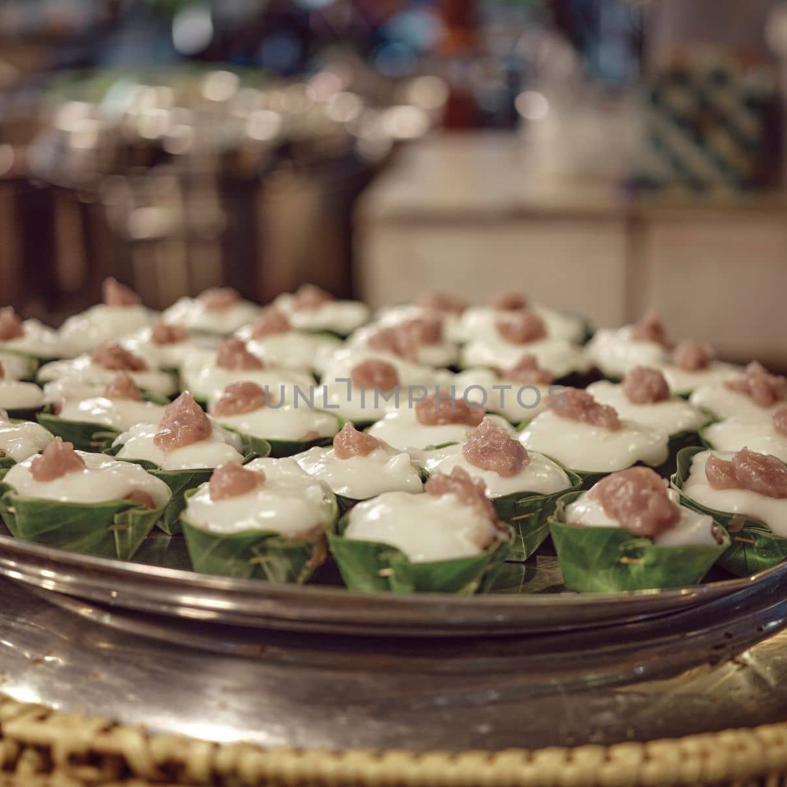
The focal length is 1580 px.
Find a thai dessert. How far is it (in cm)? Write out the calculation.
Pixel: (633, 536)
Edge pixels: (552, 530), (728, 540)
Apparent size = sqrt((728 - 552)^2 + (540 - 530)^2) = 176 px
Real size: about 5.5 cm
Distance from the camera = focal length * real size / apparent size = 1580 * 5.5 / 176 = 49.4 cm
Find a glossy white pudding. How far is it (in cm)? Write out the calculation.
Pixel: (90, 483)
Edge pixels: (4, 479), (168, 487)
Apparent size = sqrt((168 - 4)^2 + (487 - 479)^2) = 164 px
Real size: about 5.3 cm
Distance from the camera = focal length * real size / apparent size = 1580 * 5.3 / 164 = 51.1 cm
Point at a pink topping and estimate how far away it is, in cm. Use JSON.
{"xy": [751, 475], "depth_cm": 51.7}
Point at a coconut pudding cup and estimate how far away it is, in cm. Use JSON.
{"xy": [77, 501], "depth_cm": 50.3}
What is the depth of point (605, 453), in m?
0.554
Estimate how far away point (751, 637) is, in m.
0.490
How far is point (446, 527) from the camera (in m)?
0.484
